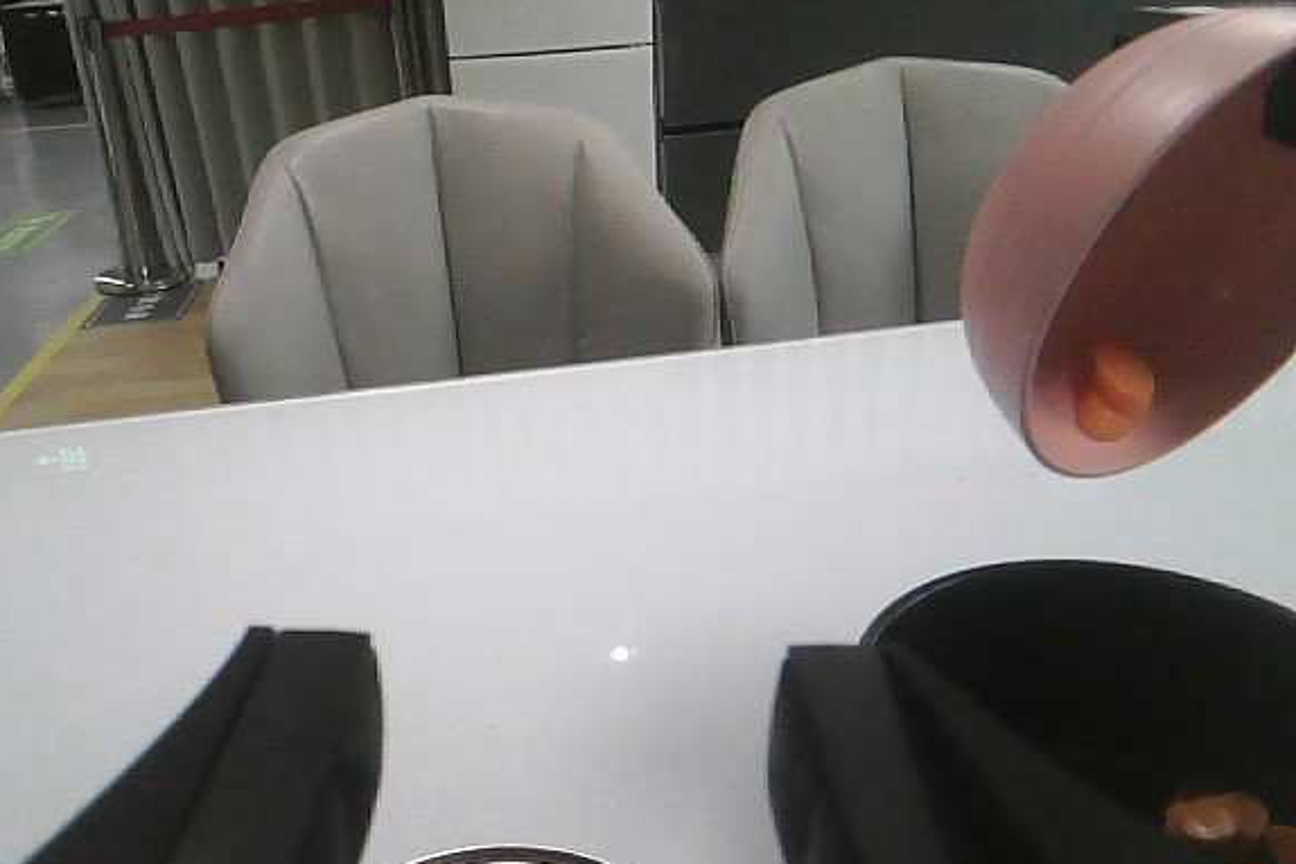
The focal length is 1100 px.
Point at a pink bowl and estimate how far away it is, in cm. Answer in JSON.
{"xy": [1078, 253], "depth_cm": 26.6}
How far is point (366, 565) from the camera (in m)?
0.625
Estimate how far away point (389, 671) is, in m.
0.532
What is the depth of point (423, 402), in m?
0.829
